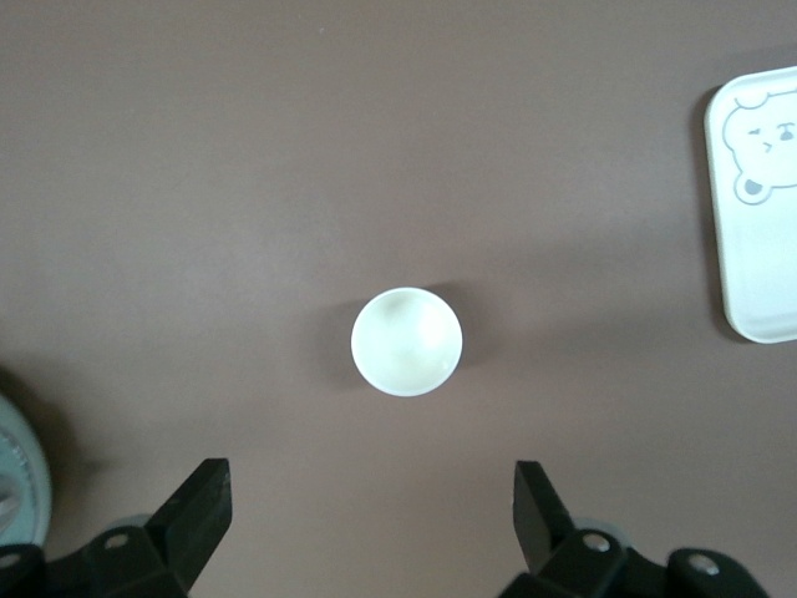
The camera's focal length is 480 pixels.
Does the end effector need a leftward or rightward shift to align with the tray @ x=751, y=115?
right

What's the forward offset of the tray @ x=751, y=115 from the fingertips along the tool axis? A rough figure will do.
approx. 252 mm

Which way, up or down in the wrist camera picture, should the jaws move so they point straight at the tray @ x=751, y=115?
up

